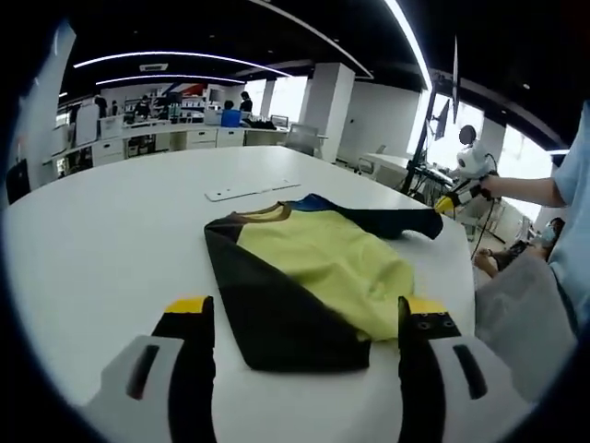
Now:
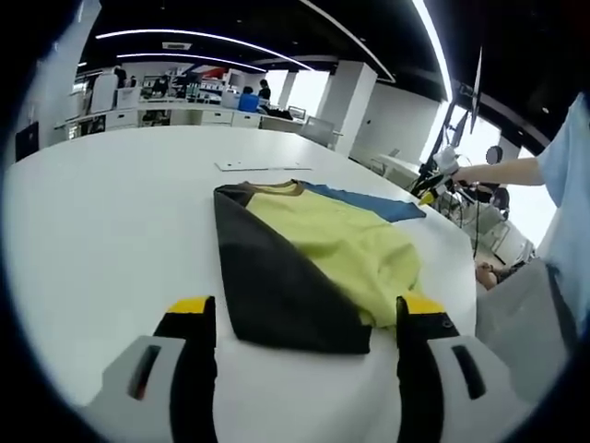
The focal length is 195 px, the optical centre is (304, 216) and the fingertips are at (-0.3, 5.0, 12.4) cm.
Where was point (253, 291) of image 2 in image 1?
[254, 324]
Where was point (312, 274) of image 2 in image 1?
[308, 301]
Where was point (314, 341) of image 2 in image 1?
[314, 358]
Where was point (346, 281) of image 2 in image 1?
[340, 305]
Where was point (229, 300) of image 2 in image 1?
[234, 335]
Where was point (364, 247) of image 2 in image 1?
[356, 268]
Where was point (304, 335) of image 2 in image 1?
[306, 358]
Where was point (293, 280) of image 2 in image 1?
[290, 309]
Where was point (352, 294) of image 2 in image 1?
[348, 317]
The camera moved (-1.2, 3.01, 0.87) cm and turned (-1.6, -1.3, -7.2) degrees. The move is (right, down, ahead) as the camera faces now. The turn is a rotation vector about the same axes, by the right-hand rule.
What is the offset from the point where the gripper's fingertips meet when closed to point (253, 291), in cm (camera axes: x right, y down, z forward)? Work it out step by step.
In image 1: (254, 324)
Lens distortion: too large to triangulate
Depth ≈ 16.4 cm
Right of the camera ≈ -4.6 cm
Down from the camera ≈ 6.8 cm
Offset = (right, down, depth) - fingertips = (-4.6, 6.8, 16.4) - (-0.3, 5.0, 12.4) = (-4.3, 1.8, 4.0) cm
If I closed now, would that point be between the fingertips? no
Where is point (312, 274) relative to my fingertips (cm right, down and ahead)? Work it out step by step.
In image 1: (308, 301)
Lens distortion: too large to triangulate
Depth ≈ 19.3 cm
Right of the camera ≈ 0.9 cm
Down from the camera ≈ 5.9 cm
Offset = (right, down, depth) - fingertips = (0.9, 5.9, 19.3) - (-0.3, 5.0, 12.4) = (1.2, 0.9, 6.9) cm
If I closed now, would that point be between the fingertips? no
